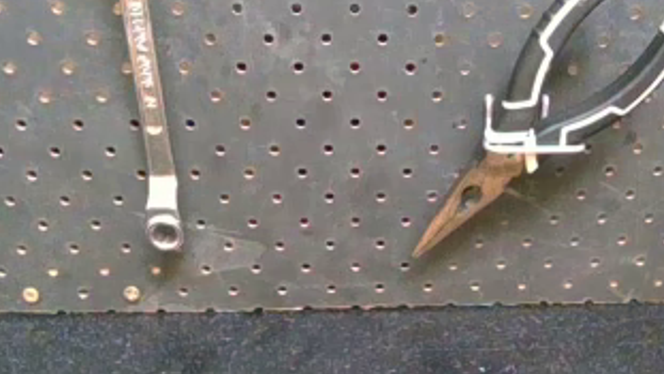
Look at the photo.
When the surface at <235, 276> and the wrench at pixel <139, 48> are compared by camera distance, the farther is the surface at <235, 276>.
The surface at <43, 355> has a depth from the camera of 34.7 cm.
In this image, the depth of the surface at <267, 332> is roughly 35.9 cm.
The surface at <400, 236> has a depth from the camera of 35.9 cm.
